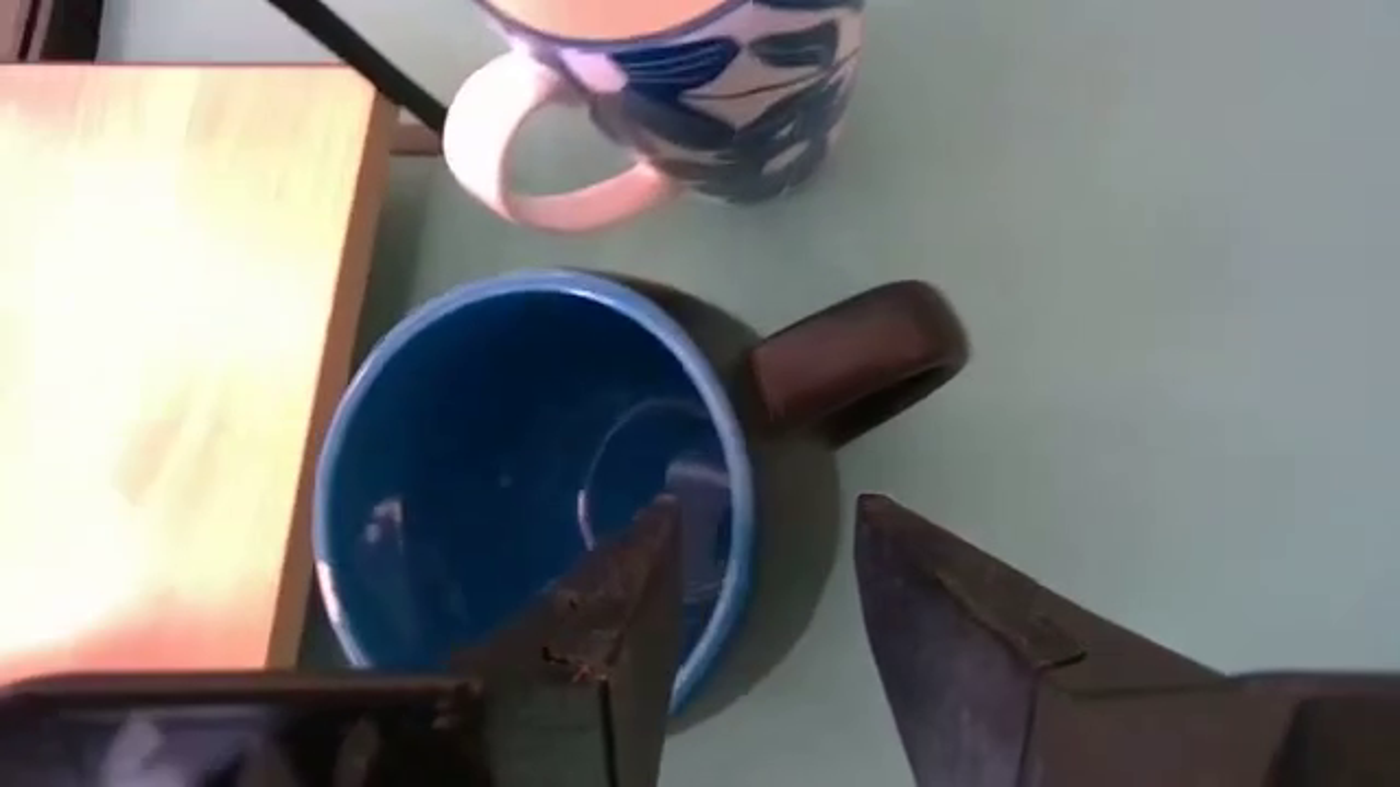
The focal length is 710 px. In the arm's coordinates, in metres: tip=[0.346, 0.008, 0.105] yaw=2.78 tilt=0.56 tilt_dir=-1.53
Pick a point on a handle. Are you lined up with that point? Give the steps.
Handle: at (512, 86)
Where the gripper would land: (828, 521)
Gap right in the picture ≈ -0.054 m
Gap up in the picture ≈ 0.089 m
Picture right, in the arm's axes = (cos(yaw), sin(yaw)) = (cos(2.78), sin(2.78)) = (-0.935, 0.354)
Picture up, in the arm's axes = (-sin(yaw), cos(yaw)) = (-0.354, -0.935)
Move = gap right · picture right + gap up · picture up = -0.054 · (-0.935, 0.354) + 0.089 · (-0.354, -0.935) = (0.019, -0.102) m
Target = tip + move = (0.346, 0.008) + (0.019, -0.102) = (0.365, -0.094) m
Length of the move = √(0.019² + (-0.102)²) = 0.104 m
Lined up (within 0.02 m)? 0.104 ≥ 0.02, so no
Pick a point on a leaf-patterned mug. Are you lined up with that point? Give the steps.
Leaf-patterned mug: at (707, 77)
Where the gripper would land: (828, 521)
Gap right in the picture ≈ -0.013 m
Gap up in the picture ≈ 0.087 m
Picture right, in the arm's axes = (cos(yaw), sin(yaw)) = (cos(2.78), sin(2.78)) = (-0.935, 0.354)
Picture up, in the arm's axes = (-sin(yaw), cos(yaw)) = (-0.354, -0.935)
Move = gap right · picture right + gap up · picture up = -0.013 · (-0.935, 0.354) + 0.087 · (-0.354, -0.935) = (-0.019, -0.086) m
Target = tip + move = (0.346, 0.008) + (-0.019, -0.086) = (0.327, -0.078) m
Length of the move = √((-0.019)² + (-0.086)²) = 0.088 m
Lined up (within 0.02 m)? 0.088 ≥ 0.02, so no
